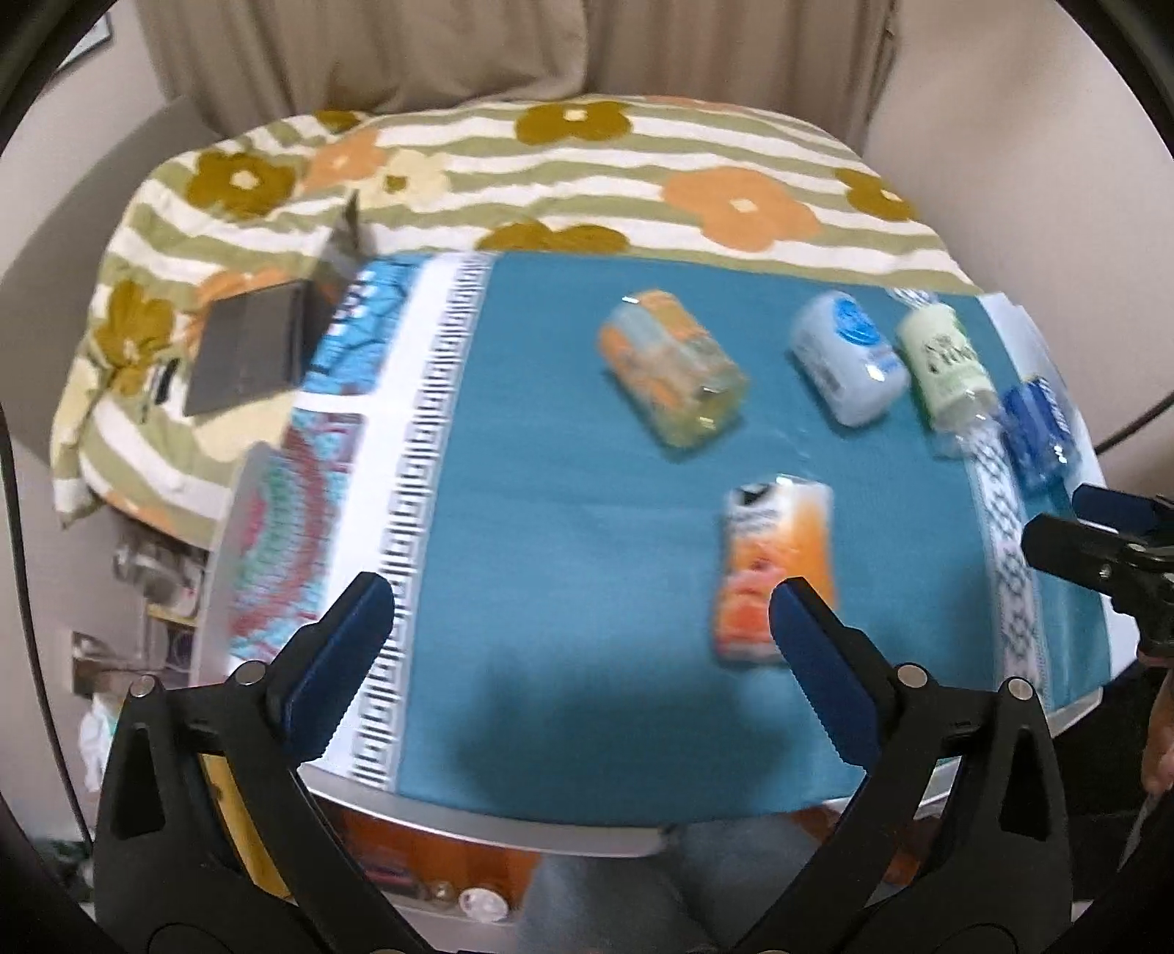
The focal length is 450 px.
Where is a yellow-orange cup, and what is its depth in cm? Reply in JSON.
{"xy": [671, 366], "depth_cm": 23.8}
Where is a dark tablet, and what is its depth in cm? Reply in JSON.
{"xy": [249, 352], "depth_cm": 55.9}
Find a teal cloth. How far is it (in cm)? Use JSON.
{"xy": [552, 514], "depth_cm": 25.8}
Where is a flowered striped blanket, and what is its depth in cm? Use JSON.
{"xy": [660, 169], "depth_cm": 74.0}
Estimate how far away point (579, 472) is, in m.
0.27
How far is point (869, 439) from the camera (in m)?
0.28
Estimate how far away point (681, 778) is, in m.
0.18
